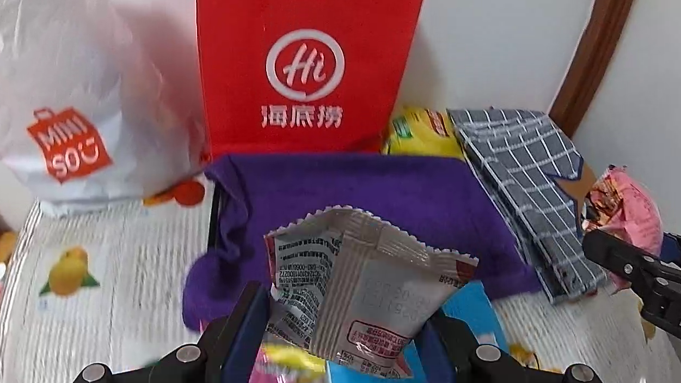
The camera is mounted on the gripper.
Prompt: Confirm or deny: the white packet at x=356, y=288 is wider than 10 centimeters. (yes/no)
Response: no

Prompt: The white packet at x=356, y=288 or the red bag at x=305, y=40, farther from camera?
Response: the red bag

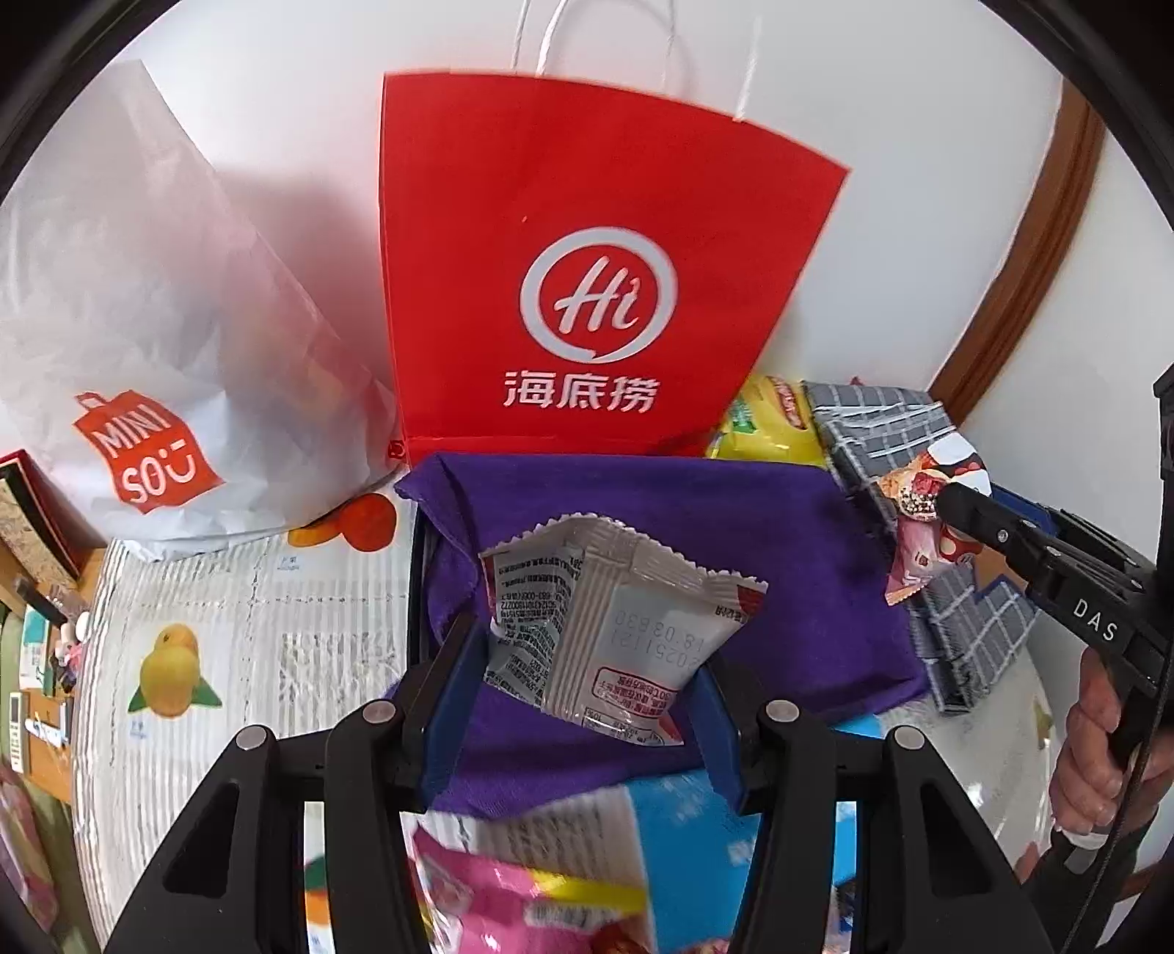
Prompt: Confirm or deny: the silver-white snack packet is wider than 2 centimeters. (yes/no)
Response: yes

Prompt: The silver-white snack packet or the red Haidilao paper bag, farther from camera?
Response: the red Haidilao paper bag

